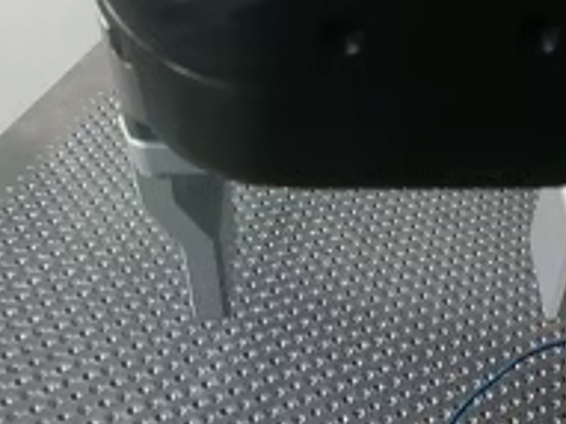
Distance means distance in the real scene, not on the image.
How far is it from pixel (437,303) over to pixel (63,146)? Around 38.7 cm.
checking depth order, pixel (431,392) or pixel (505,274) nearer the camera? Pixel (431,392) is closest.
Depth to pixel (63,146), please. I'd estimate 87.3 cm.
